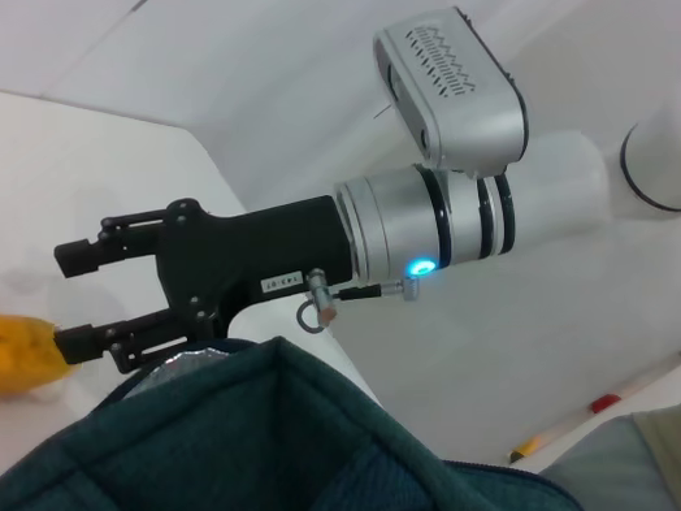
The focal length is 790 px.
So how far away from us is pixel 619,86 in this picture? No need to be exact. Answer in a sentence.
Pixel 619,86 appears at a camera distance of 148 cm.
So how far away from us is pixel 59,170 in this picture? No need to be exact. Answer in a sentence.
Pixel 59,170 appears at a camera distance of 58 cm.
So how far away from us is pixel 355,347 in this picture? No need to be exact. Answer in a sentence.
Pixel 355,347 appears at a camera distance of 166 cm.
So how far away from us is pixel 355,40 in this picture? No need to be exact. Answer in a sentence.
Pixel 355,40 appears at a camera distance of 91 cm.
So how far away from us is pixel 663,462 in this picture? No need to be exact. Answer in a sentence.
Pixel 663,462 appears at a camera distance of 86 cm.
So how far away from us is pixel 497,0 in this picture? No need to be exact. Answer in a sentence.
Pixel 497,0 appears at a camera distance of 110 cm.
